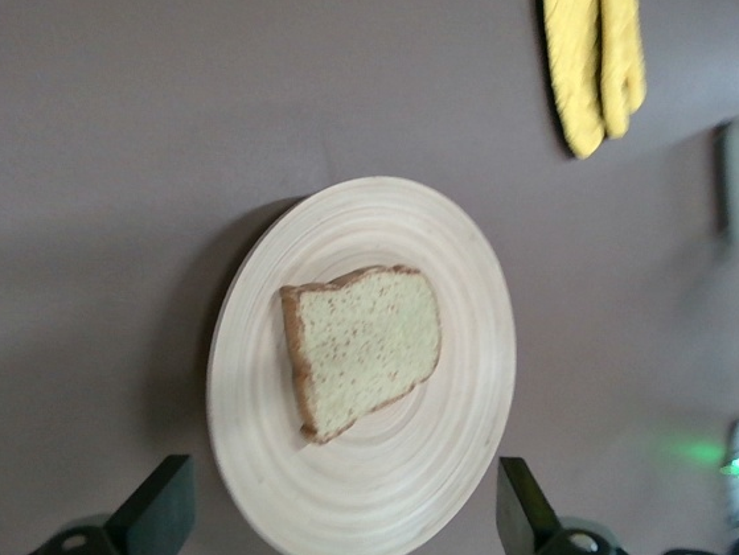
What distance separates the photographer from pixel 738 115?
111.9 centimetres

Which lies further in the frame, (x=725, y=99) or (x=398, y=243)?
(x=725, y=99)

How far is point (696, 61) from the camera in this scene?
950 mm

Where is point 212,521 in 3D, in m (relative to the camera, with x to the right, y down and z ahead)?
(-0.110, 0.170, 0.351)

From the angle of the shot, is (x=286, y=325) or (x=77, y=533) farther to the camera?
(x=286, y=325)

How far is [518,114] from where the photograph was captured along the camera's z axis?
58.2cm

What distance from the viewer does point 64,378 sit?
0.965 feet

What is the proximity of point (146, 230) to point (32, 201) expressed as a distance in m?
0.06

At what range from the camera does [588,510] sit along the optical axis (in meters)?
0.68

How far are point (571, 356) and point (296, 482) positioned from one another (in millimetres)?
430

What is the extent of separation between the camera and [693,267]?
3.069 ft

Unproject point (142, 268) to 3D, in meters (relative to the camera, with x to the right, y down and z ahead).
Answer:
(-0.143, -0.005, 0.324)

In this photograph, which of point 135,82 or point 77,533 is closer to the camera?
point 77,533

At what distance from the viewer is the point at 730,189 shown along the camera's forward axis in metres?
1.02

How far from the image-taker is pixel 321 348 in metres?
0.37

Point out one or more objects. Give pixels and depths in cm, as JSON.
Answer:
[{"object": "plate", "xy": [347, 222], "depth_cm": 38.6}, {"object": "toast", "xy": [364, 348], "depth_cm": 39.4}]

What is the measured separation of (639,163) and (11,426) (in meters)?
0.84

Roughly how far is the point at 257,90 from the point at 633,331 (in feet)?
2.18
